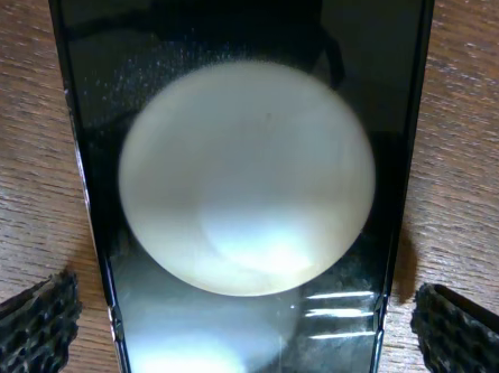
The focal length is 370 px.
Horizontally speaking, is the phone at (153, 24) right of the tool tip?
Answer:
No
gripper cam: up or down to line up with the phone at (153, 24)? Reply in plain English.
Answer:
Head up to aim at the phone at (153, 24).
